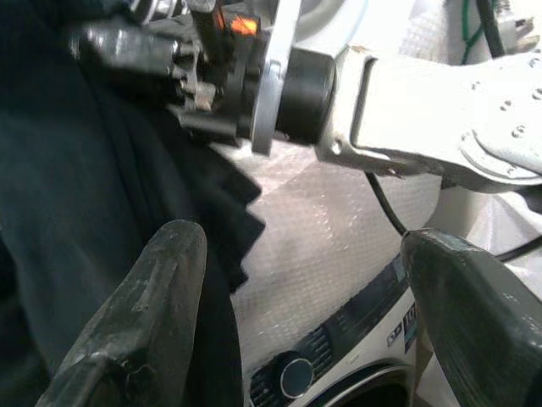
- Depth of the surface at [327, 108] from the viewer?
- The surface at [327, 108] sits about 14.5 centimetres away.
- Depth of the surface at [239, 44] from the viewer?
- The surface at [239, 44] sits about 14.3 centimetres away.
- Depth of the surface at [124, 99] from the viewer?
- The surface at [124, 99] sits about 17.1 centimetres away.
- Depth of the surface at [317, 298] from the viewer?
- The surface at [317, 298] sits about 34.4 centimetres away.
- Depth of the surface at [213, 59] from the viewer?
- The surface at [213, 59] sits about 14.5 centimetres away.
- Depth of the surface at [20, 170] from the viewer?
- The surface at [20, 170] sits about 13.8 centimetres away.
